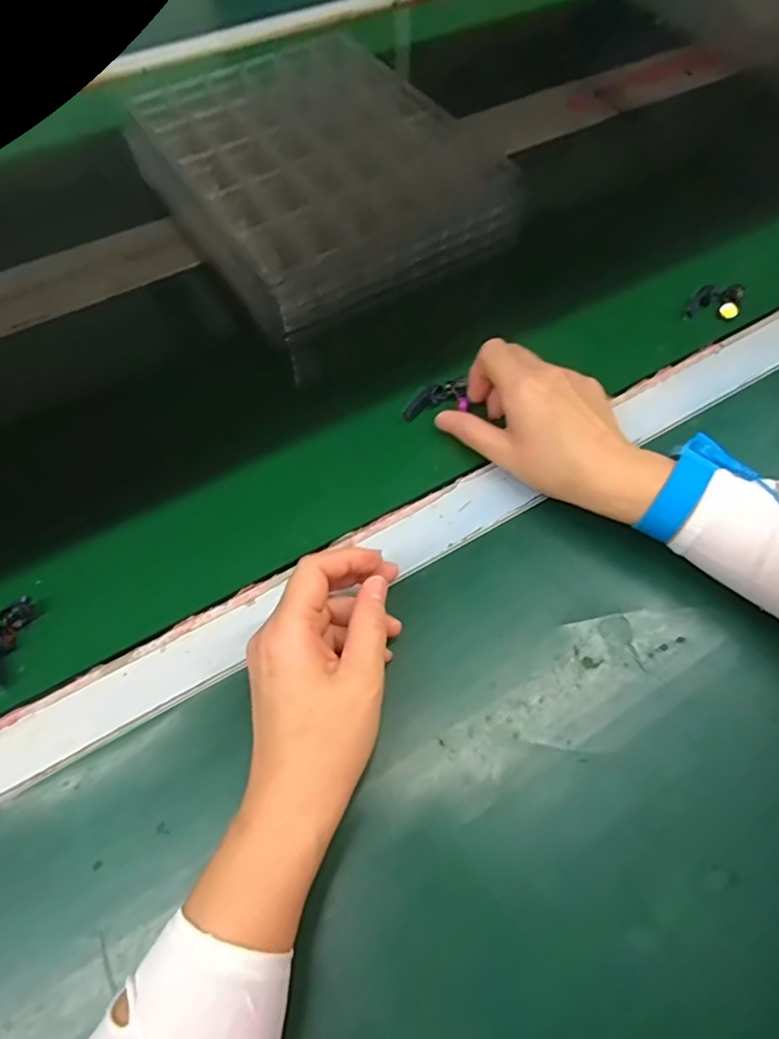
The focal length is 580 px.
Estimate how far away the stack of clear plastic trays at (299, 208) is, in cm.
51.5
